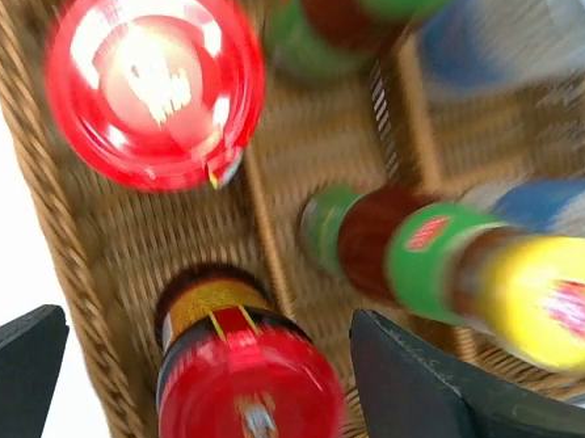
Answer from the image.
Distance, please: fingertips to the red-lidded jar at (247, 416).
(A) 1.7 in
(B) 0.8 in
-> A
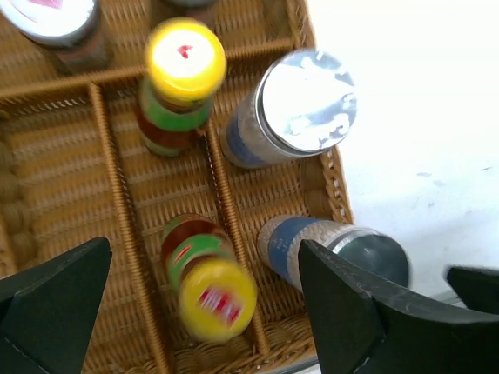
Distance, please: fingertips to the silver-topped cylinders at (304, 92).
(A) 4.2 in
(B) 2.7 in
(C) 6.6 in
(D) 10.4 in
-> A
